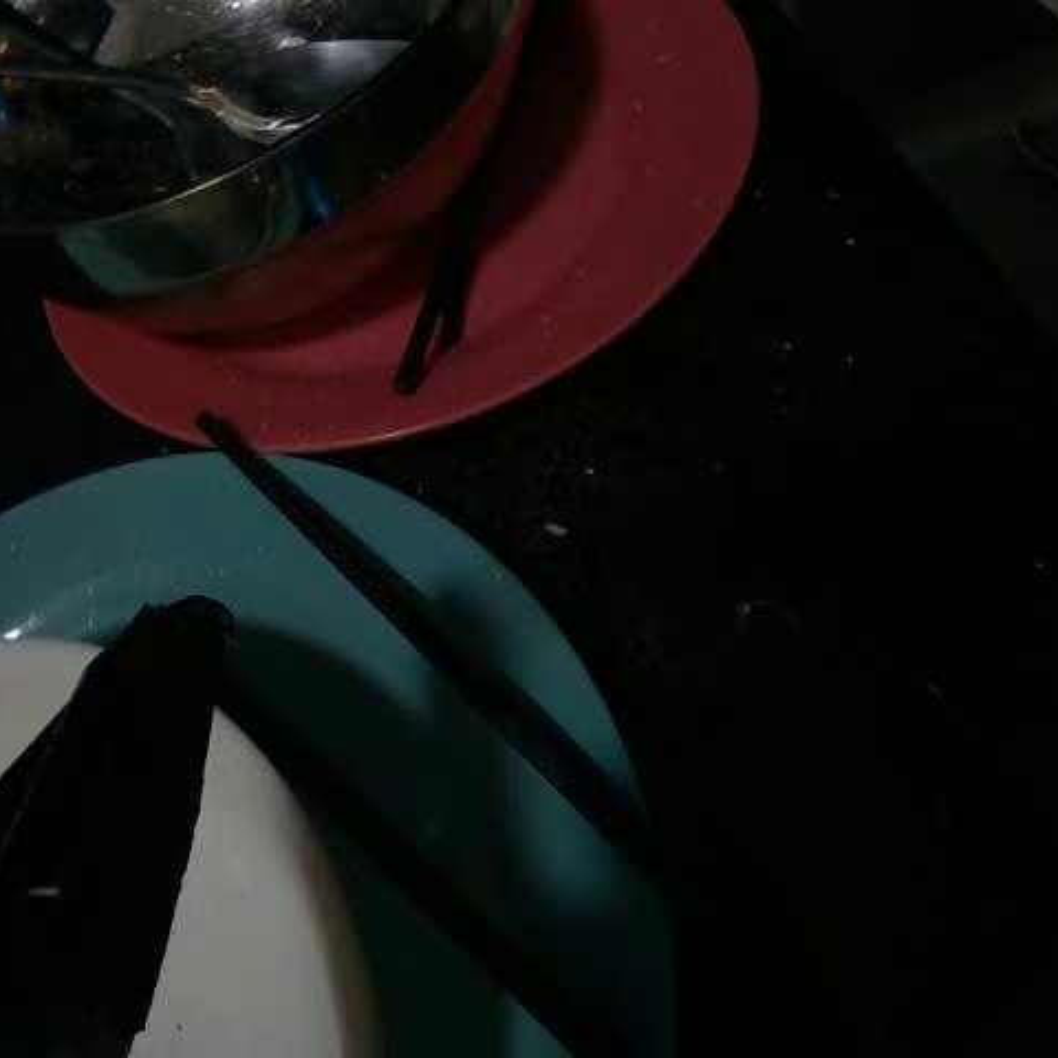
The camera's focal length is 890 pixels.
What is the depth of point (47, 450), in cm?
25.4
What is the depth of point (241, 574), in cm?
19.8
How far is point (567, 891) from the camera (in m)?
0.152
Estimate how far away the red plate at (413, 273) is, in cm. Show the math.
Actual span ≈ 17.7 cm
Opposite edges: (156, 429), (753, 69)
Span in the image = sqrt((753 - 156)^2 + (429 - 69)^2) = 697 px
Distance = focal length * actual span / span in the image = 890 * 17.7 / 697 = 22.6 cm
